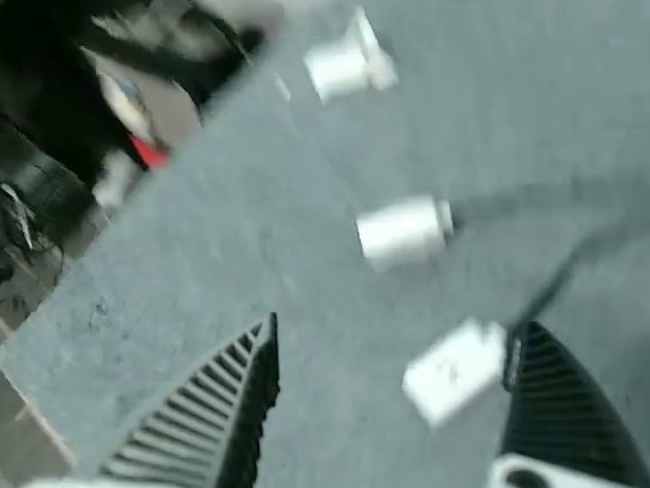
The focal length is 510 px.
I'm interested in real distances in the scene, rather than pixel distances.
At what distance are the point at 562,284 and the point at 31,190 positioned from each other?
1.625 m

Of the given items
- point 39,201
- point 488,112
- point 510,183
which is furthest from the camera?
point 39,201

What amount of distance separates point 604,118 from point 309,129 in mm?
198

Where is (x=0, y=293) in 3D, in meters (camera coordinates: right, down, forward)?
(-0.957, 0.145, 1.537)

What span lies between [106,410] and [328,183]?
0.217 meters

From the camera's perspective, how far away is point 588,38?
34.2 centimetres

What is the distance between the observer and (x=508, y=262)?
0.974 ft

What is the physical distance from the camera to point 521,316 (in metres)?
0.284

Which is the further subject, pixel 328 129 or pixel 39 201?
pixel 39 201

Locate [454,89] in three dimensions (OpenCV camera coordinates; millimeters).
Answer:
(90, -108, 360)

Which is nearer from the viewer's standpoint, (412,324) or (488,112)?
(412,324)

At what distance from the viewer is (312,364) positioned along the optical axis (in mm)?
315

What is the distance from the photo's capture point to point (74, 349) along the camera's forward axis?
384 mm

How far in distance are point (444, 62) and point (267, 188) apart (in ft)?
0.518

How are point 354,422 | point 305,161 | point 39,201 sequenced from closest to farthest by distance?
1. point 354,422
2. point 305,161
3. point 39,201

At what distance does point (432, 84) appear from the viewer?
0.368m

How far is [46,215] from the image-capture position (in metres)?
1.529

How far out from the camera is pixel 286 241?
0.356m

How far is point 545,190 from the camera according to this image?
0.306m

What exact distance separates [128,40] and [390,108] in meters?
0.489

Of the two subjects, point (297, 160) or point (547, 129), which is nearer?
point (547, 129)

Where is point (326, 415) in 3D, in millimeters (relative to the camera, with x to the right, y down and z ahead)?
(1, 99, 300)

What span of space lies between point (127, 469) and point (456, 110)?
323 mm
